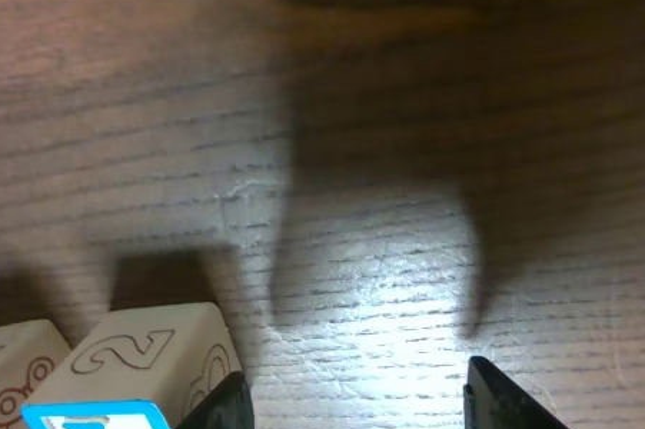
Q1. Left or right of the claw is the block at (155, 356)?
A1. Left.

Q2. Is the block at (155, 356) higher or lower than the gripper's aim point in the wrist camera, and by what distance in inches?
A2. Up: 0.4 inches.

